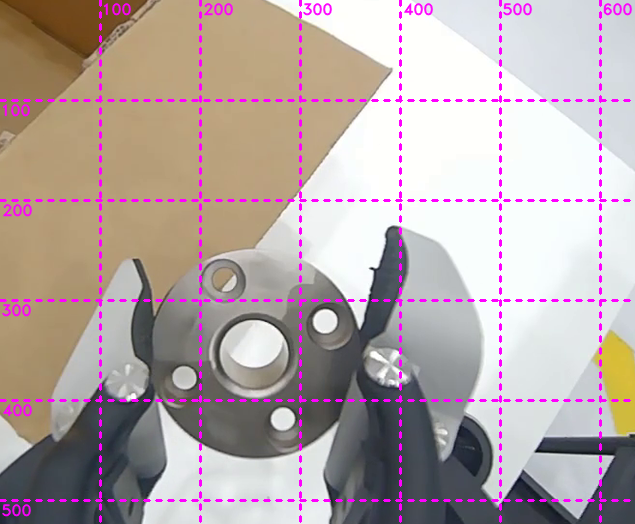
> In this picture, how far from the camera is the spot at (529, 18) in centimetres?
149.7 cm
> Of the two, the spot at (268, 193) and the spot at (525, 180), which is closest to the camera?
The spot at (268, 193)
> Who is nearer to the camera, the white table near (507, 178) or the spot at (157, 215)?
The spot at (157, 215)
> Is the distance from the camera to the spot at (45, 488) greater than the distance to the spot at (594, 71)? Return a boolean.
False
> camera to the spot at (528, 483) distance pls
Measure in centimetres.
94.0 cm
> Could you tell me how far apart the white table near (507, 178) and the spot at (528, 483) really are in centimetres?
74.3 cm
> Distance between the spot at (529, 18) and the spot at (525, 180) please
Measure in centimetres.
132.3 cm
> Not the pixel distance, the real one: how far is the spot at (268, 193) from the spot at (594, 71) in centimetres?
163.0 cm
